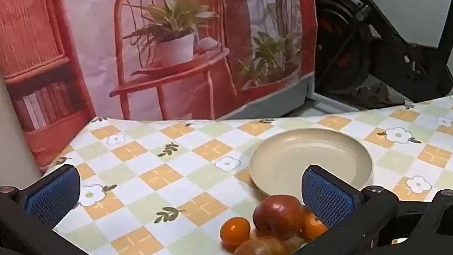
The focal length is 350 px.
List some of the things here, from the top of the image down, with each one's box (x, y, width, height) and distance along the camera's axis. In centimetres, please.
1. beige round plate: [249, 128, 124, 71]; 54.4 cm
2. red apple: [253, 194, 51, 46]; 38.5 cm
3. small orange fruit: [302, 211, 25, 30]; 38.9 cm
4. small orange fruit: [220, 217, 31, 35]; 40.5 cm

